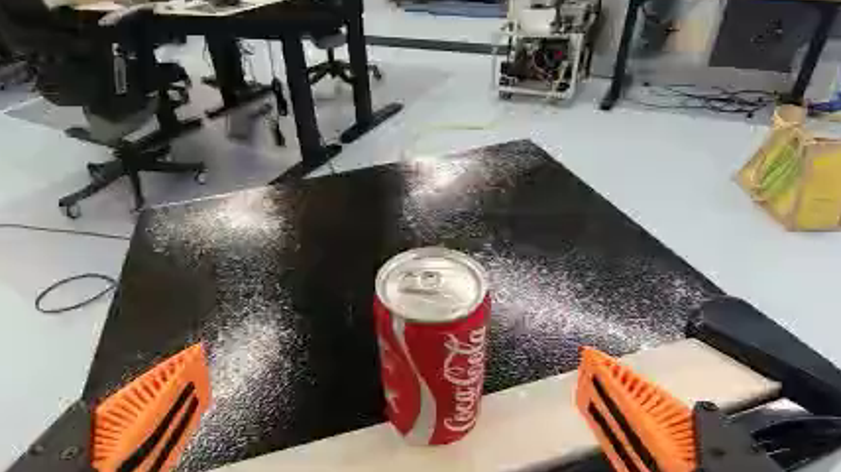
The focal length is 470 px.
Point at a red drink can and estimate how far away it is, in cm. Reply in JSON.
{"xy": [435, 358], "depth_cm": 22.6}
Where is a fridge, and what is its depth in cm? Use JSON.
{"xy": [285, 280], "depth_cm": 41.1}
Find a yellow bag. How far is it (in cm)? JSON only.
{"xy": [808, 170], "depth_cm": 164.7}
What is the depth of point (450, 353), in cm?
22.4
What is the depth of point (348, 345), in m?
0.35
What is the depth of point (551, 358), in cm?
32.0
